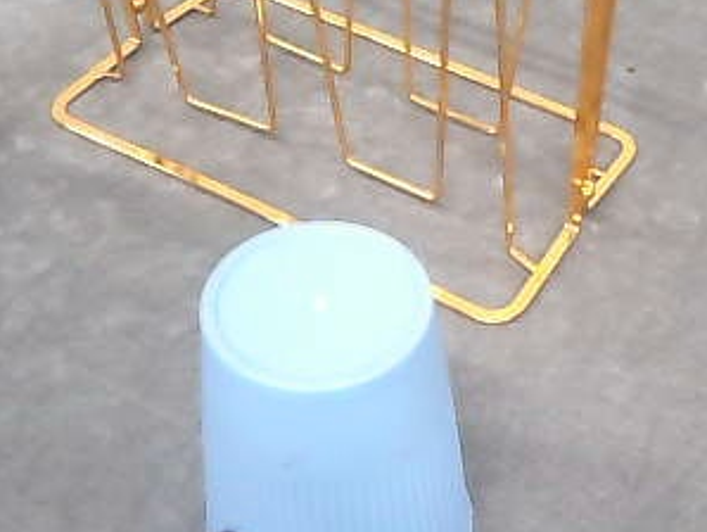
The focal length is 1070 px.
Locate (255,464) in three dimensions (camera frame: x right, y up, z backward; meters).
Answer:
(-0.024, -0.049, -0.270)

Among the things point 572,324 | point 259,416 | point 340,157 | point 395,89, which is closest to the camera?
point 259,416

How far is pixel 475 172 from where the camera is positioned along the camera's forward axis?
455 millimetres

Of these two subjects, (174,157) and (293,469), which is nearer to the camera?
(293,469)

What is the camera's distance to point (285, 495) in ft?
0.894

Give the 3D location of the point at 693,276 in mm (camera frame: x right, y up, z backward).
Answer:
(133, -4, -408)

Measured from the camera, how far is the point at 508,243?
16.37 inches

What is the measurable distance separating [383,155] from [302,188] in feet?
0.127

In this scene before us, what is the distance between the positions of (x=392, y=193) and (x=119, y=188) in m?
0.110

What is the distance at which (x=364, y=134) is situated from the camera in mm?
474

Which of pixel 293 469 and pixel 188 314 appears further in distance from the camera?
pixel 188 314

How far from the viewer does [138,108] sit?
0.491 meters

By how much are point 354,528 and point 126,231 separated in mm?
199

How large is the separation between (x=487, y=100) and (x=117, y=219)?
0.169m

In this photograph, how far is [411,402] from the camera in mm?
265

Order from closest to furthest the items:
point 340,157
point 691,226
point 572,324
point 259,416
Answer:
point 259,416 → point 572,324 → point 691,226 → point 340,157

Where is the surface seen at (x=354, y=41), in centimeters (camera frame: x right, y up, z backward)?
(0.1, 10.7, -52.1)

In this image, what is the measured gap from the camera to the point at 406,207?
442 mm

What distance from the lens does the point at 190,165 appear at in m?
0.464

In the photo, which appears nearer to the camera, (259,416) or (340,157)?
(259,416)

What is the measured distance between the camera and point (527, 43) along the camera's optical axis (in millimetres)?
518

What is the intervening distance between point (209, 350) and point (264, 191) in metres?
0.197

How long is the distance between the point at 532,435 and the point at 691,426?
56 millimetres
